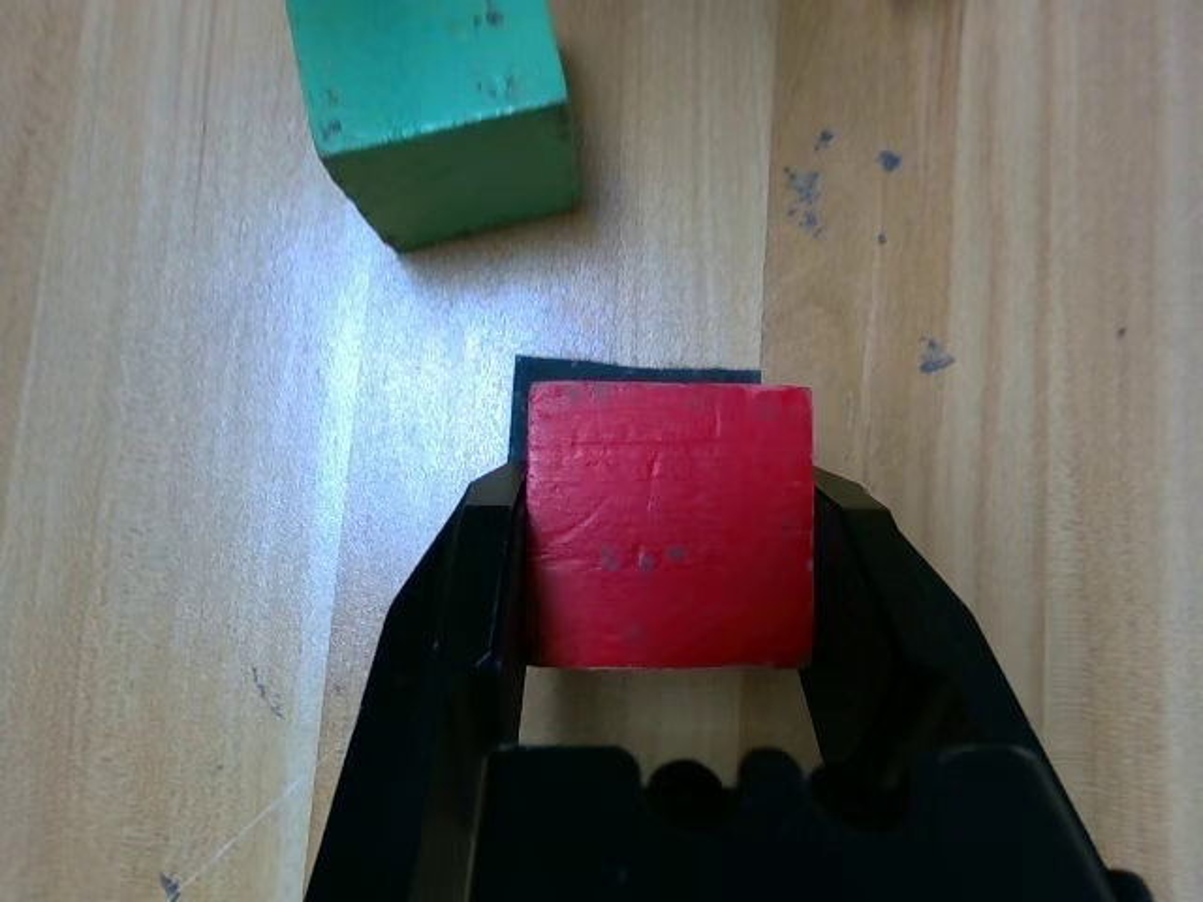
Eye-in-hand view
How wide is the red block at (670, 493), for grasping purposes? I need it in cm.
4.1 cm.
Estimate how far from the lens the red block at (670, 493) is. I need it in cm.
10.8 cm.
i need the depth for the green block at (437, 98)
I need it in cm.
12.1 cm.
